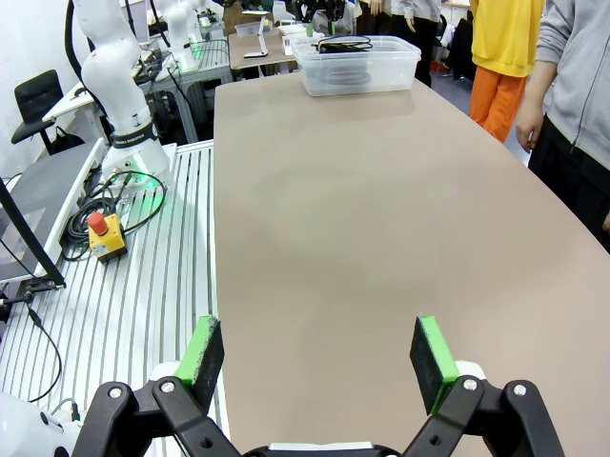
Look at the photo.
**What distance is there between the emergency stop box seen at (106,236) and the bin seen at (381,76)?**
about 30.2 in

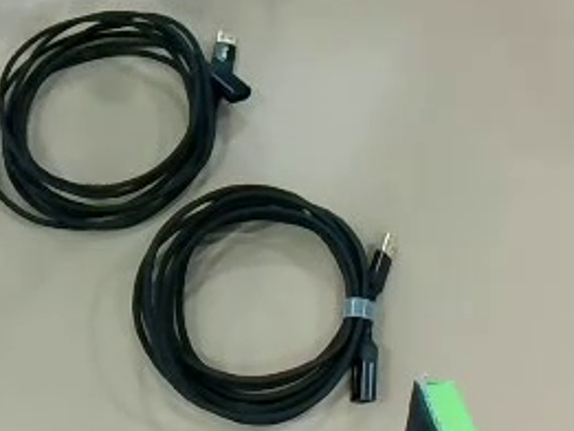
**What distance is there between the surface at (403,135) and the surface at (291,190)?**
about 3.2 in

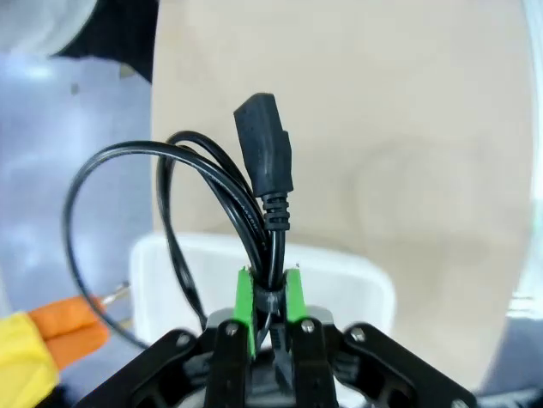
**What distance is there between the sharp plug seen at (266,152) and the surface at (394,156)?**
about 12.6 in

